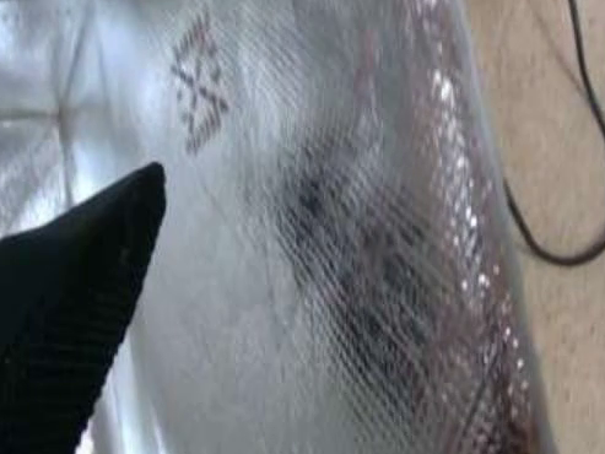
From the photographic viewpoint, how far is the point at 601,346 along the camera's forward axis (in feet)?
1.53

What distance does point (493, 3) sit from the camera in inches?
19.93

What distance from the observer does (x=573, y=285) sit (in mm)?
468

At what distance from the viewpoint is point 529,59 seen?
20.02 inches

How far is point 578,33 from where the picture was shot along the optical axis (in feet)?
1.72

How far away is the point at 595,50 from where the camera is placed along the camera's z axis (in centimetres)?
55.9

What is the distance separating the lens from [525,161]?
473 mm
